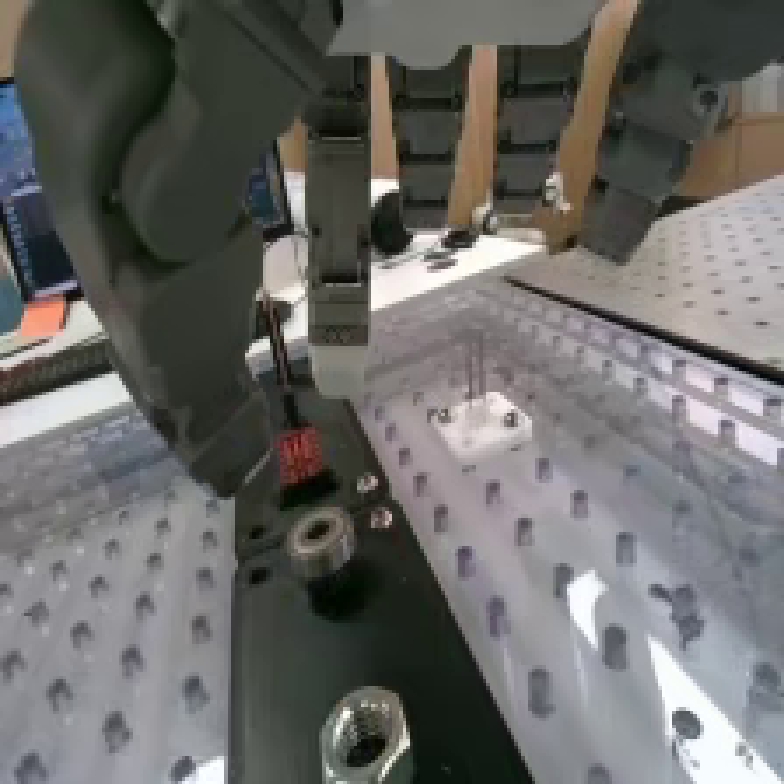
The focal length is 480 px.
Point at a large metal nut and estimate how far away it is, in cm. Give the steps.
Pixel: (365, 740)
Edge pixels: (323, 735), (407, 735)
Size in the image = 407 - 323 = 84 px
Actual size: about 1.9 cm
Depth = focal length * actual size / size in the image = 480 * 1.9 / 84 = 10.9 cm
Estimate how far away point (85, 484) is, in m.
0.302
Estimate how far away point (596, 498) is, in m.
0.185
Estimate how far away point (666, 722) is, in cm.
11.6
